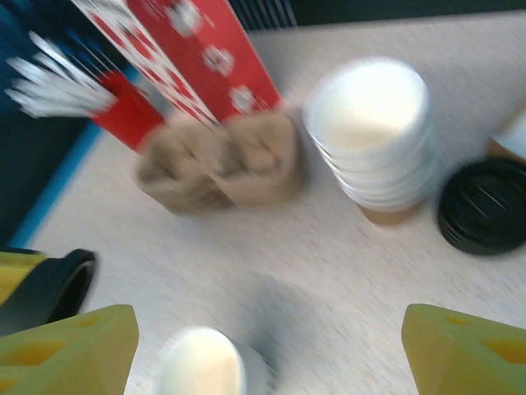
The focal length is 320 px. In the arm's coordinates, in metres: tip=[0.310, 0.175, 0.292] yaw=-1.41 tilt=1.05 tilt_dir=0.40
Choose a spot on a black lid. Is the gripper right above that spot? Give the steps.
Black lid: at (481, 218)
Going straight down, the gripper lands at: (376, 371)
Error right in the image: about 0.121 m
Error up in the image: about 0.122 m
Image right, in the arm's axes = (cos(yaw), sin(yaw)) = (cos(-1.41), sin(-1.41)) = (0.160, -0.987)
Image up, in the arm's axes = (-sin(yaw), cos(yaw)) = (0.987, 0.160)
Move = error right * image right + error up * image up = 0.121 * (0.160, -0.987) + 0.122 * (0.987, 0.160) = (0.140, -0.100) m
Goal = tip + move = (0.310, 0.175) + (0.140, -0.100) = (0.450, 0.075) m
Distance to move = sqrt(0.140^2 + (-0.100)^2) = 0.172 m
Lined up (within 0.02 m)? 0.172 >= 0.02, so no
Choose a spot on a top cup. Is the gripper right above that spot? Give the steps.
Top cup: at (366, 113)
Going straight down, the gripper lands at: (376, 371)
Error right in the image: about 0.040 m, ignoring height (the point only appears left of the landing spot because of the viewpoint)
Error up in the image: about 0.191 m
Image right, in the arm's axes = (cos(yaw), sin(yaw)) = (cos(-1.41), sin(-1.41)) = (0.160, -0.987)
Image up, in the arm's axes = (-sin(yaw), cos(yaw)) = (0.987, 0.160)
Move = error right * image right + error up * image up = 0.040 * (0.160, -0.987) + 0.191 * (0.987, 0.160) = (0.195, -0.009) m
Goal = tip + move = (0.310, 0.175) + (0.195, -0.009) = (0.505, 0.166) m
Distance to move = sqrt(0.195^2 + (-0.009)^2) = 0.195 m
Lined up (within 0.02 m)? 0.195 >= 0.02, so no
